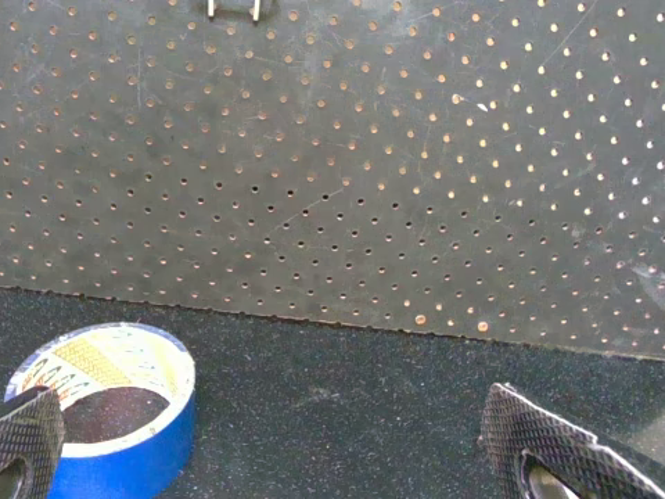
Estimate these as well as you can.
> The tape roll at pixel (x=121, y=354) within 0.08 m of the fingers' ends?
no
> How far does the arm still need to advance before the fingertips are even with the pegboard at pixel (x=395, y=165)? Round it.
roughly 25 cm
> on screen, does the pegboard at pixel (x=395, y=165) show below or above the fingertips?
above
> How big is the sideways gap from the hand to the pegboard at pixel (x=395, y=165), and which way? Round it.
right by 8 cm
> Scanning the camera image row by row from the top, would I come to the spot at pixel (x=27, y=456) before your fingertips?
no
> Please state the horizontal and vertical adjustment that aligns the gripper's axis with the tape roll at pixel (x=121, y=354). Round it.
left by 9 cm, down by 11 cm
